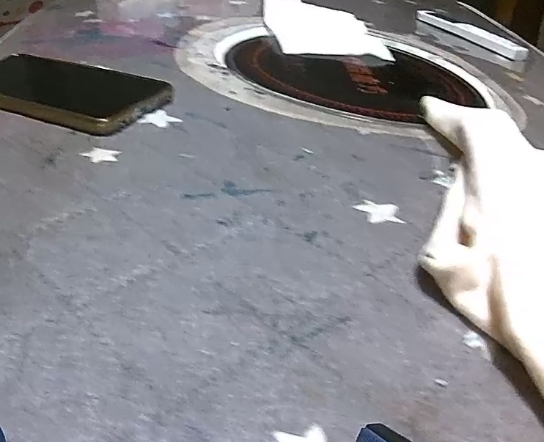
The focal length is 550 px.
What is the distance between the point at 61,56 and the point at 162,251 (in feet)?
0.975

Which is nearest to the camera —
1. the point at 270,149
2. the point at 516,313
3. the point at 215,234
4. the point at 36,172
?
the point at 516,313

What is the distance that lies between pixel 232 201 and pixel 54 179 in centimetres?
9.2

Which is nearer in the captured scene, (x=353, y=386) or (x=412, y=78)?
(x=353, y=386)

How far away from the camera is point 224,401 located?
0.538ft

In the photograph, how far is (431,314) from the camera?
212 mm

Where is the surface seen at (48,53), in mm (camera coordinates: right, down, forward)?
(-192, -155, 442)

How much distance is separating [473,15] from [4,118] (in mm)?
797

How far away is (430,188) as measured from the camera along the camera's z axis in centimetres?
30.0

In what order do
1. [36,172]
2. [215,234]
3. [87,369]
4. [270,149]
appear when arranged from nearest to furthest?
[87,369] → [215,234] → [36,172] → [270,149]

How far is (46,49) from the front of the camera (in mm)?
451

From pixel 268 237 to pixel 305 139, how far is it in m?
0.108

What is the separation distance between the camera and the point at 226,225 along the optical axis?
244 millimetres

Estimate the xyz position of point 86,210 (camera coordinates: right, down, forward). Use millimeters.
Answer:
(-85, -6, 243)

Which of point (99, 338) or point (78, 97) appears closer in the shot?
point (99, 338)

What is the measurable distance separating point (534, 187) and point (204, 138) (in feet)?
0.603

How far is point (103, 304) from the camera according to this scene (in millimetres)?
192

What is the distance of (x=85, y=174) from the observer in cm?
26.9

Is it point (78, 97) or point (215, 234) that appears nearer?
point (215, 234)

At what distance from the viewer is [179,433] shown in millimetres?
152

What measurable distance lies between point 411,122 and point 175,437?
30.2cm

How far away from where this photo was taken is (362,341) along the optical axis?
19.4 centimetres

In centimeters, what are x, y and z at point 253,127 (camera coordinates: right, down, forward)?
(-1.1, -5.7, 33.4)
